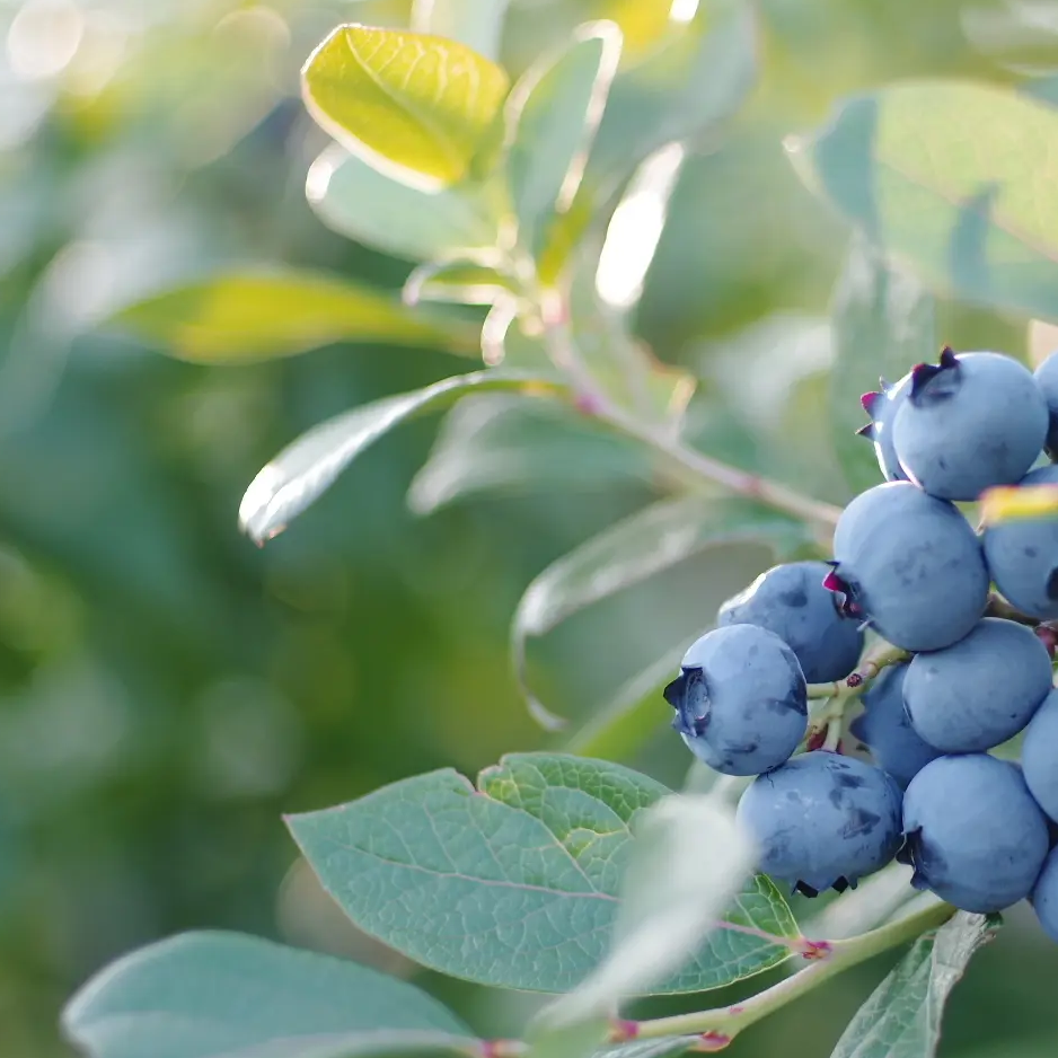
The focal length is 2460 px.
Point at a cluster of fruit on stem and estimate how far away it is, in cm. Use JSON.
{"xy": [964, 663], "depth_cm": 23.6}
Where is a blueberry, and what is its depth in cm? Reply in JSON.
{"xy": [908, 566], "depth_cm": 23.3}
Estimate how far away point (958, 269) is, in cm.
25.7
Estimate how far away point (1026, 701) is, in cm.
23.7
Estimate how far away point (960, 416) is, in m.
0.23
